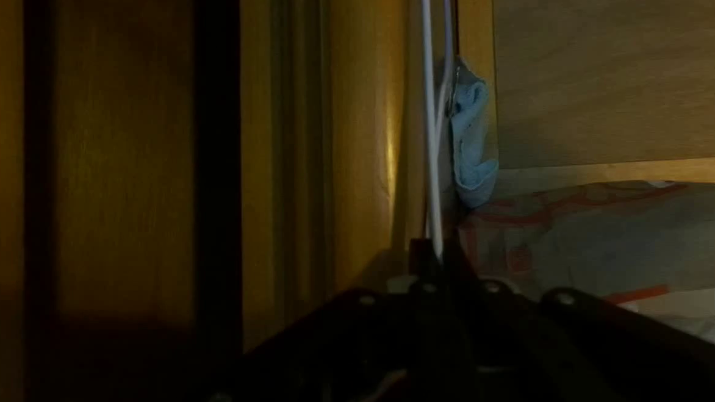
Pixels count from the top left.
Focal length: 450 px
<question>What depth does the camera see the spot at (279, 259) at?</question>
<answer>The camera is 0.251 m from the spot at (279, 259).</answer>
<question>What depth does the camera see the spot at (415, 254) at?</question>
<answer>The camera is 0.158 m from the spot at (415, 254).</answer>
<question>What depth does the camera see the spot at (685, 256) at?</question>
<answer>The camera is 0.370 m from the spot at (685, 256).</answer>
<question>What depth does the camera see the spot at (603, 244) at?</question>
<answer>The camera is 0.389 m from the spot at (603, 244).</answer>
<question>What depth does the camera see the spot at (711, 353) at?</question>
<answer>The camera is 0.098 m from the spot at (711, 353).</answer>
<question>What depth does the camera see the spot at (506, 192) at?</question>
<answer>The camera is 0.542 m from the spot at (506, 192).</answer>
